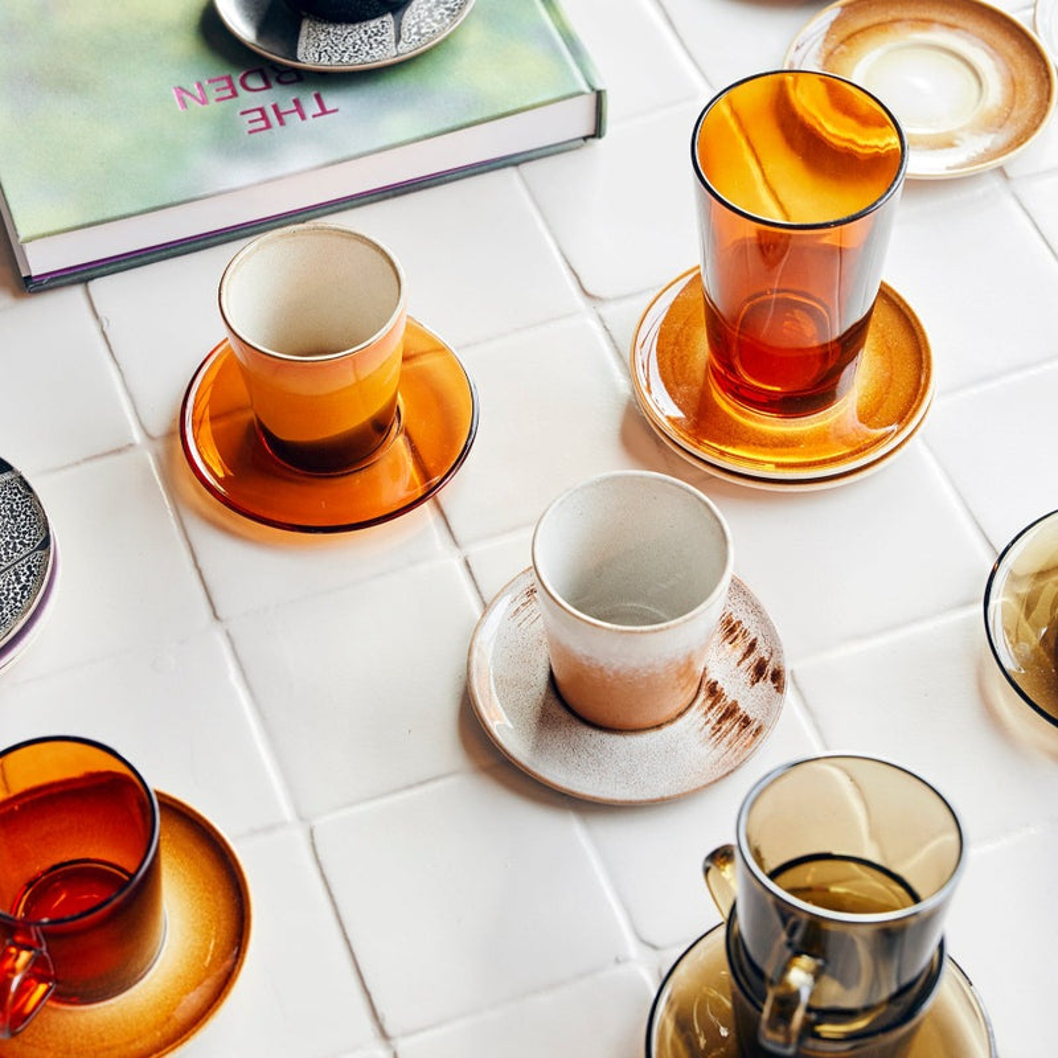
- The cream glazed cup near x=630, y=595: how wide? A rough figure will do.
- 7 centimeters
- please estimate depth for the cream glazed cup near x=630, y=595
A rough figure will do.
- 93 centimeters
